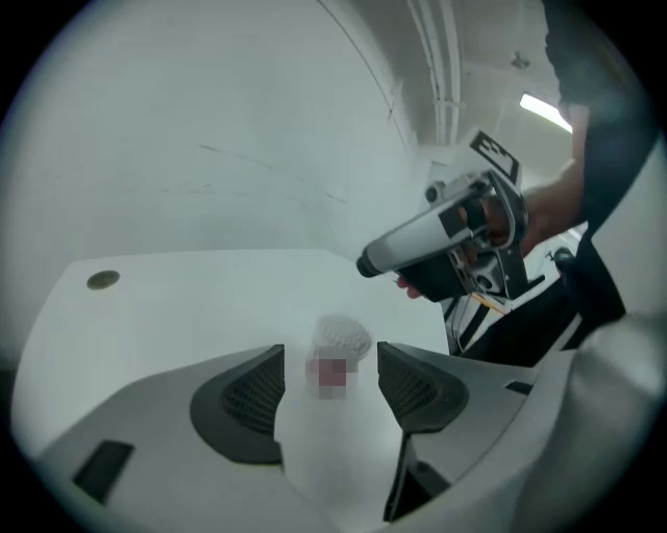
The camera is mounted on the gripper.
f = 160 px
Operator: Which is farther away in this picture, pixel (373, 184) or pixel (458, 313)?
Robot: pixel (458, 313)
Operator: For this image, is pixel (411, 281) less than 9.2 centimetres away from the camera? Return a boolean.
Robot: false
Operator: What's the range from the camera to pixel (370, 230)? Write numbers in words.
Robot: one hundred sixty-nine centimetres
